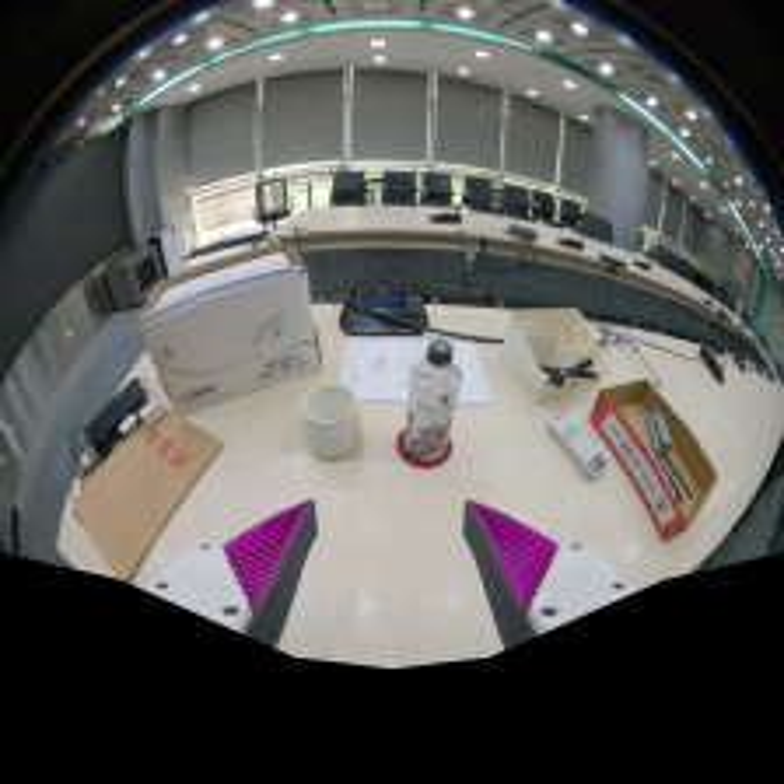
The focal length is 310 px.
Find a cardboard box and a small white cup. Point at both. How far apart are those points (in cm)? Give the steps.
Cardboard box: pixel (239, 323), depth ~ 45.7 cm
Small white cup: pixel (330, 411), depth ~ 49.5 cm
Gap in the image plane ~ 21.2 cm
Depth gap = 49.5 - 45.7 = 3.8 cm
Total distance = sqrt(gap in the image plane**2 + depth gap**2) = sqrt(21.2**2 + 3.8**2) = 21.5 cm
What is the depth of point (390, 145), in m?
3.680
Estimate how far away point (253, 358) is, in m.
0.515
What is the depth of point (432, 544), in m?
0.368
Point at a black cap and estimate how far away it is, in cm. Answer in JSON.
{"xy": [439, 351], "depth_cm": 35.2}
